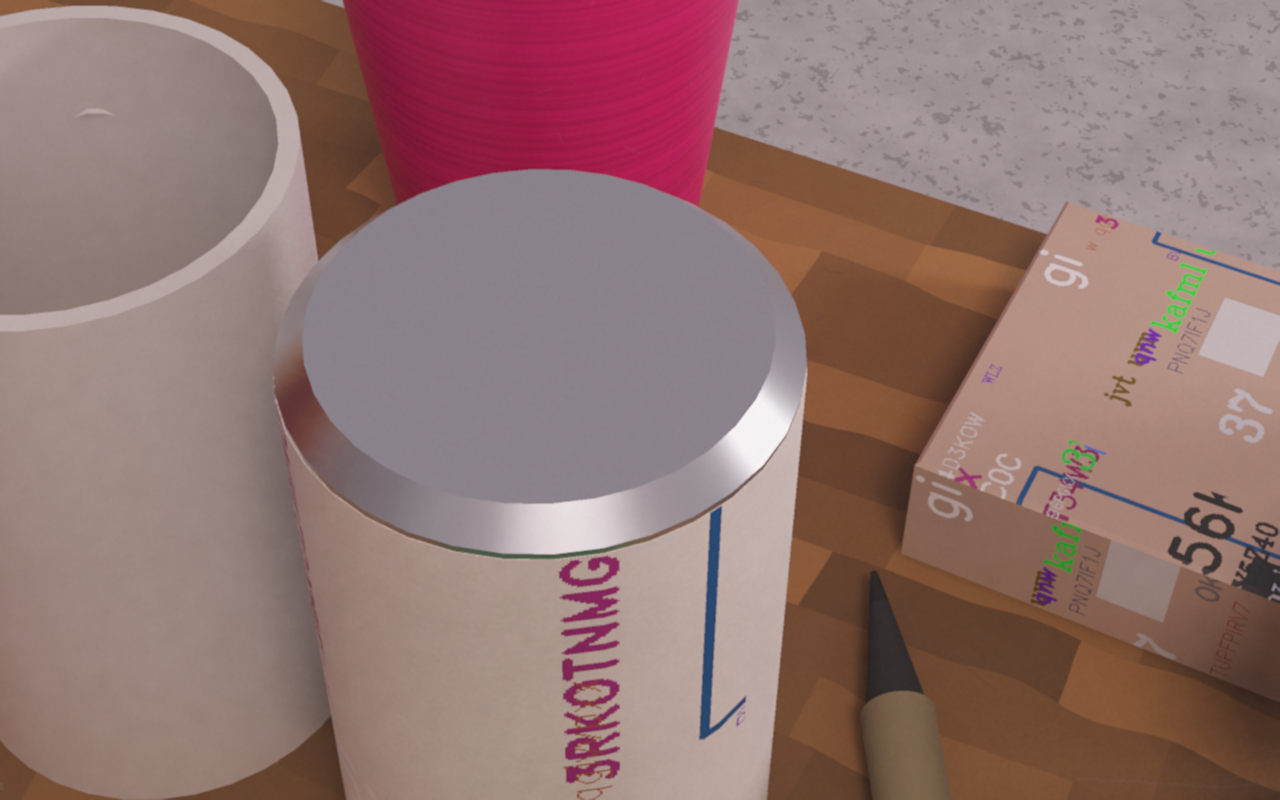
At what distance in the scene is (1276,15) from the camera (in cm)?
179.1

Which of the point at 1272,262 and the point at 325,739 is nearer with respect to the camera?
the point at 325,739

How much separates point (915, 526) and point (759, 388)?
0.138 meters

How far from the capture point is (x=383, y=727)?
0.274 metres

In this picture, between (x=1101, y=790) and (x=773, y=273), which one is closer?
(x=773, y=273)

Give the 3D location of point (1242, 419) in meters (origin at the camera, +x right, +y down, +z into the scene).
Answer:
(0.109, 0.004, 0.375)

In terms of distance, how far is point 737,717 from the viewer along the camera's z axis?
0.919 feet

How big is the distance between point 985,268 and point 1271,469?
0.302 ft

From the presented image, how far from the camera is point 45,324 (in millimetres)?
269

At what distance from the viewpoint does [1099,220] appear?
0.411 m

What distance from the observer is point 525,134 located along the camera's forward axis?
14.55 inches

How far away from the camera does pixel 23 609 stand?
313mm

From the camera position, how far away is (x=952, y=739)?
359 mm

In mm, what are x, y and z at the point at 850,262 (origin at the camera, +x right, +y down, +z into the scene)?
(45, -29, 441)

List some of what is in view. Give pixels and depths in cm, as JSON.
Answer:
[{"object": "can", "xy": [545, 492], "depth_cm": 23.6}]

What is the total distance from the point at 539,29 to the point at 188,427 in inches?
3.92

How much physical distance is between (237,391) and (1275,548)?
17.8 cm

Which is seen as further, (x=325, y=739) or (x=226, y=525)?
(x=325, y=739)
